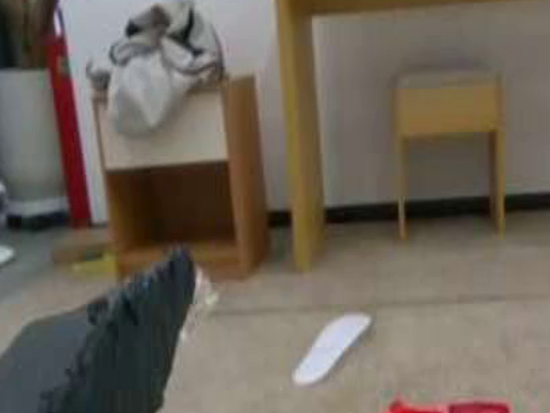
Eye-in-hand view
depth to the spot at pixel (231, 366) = 58.9 in.
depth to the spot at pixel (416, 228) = 87.3 in.
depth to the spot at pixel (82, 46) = 102.9 in.
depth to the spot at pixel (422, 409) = 43.6 in.
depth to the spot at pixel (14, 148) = 113.6 in.
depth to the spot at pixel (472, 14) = 86.5 in.
